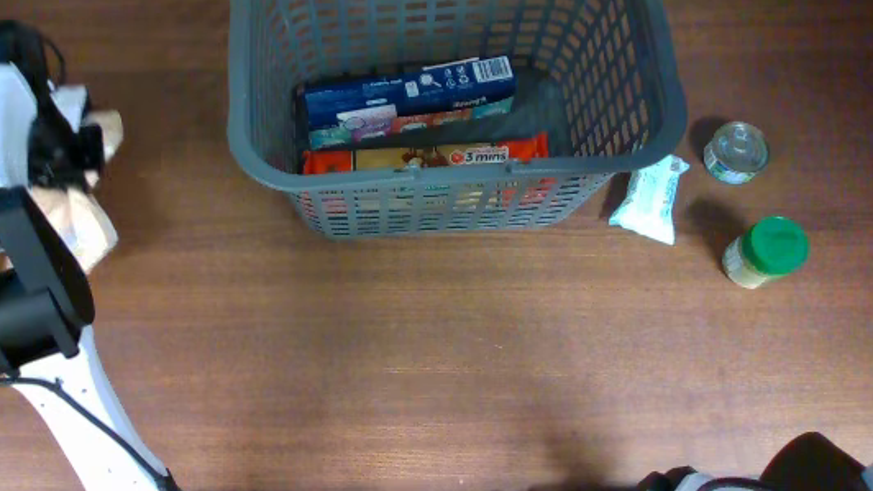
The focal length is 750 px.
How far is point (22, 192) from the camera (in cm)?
53.6
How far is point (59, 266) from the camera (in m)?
0.559
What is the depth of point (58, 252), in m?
0.567
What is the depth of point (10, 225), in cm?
53.2
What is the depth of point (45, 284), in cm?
55.2
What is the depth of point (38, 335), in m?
0.569
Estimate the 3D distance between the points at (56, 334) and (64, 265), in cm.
5.2
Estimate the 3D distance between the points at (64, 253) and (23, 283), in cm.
4.2
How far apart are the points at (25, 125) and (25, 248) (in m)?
0.166
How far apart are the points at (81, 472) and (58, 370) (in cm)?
10.6
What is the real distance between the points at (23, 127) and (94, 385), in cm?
23.2
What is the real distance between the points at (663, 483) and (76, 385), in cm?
53.6
